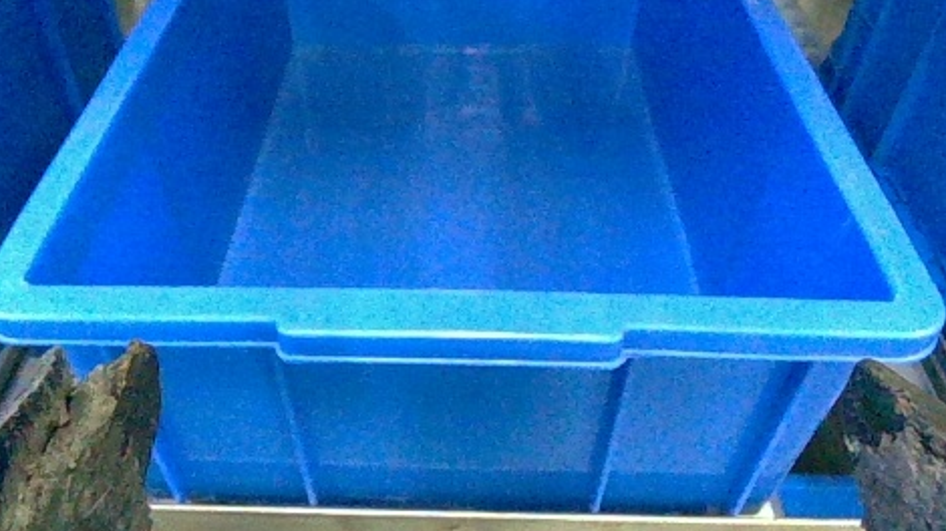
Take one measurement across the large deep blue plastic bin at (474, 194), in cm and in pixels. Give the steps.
Real size ≈ 34.5 cm
Edge pixels: (41, 184), (874, 184)
Apparent size = 874 − 41 = 833 px
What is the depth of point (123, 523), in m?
0.090
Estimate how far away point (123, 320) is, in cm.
27.2
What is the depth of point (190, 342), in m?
0.281
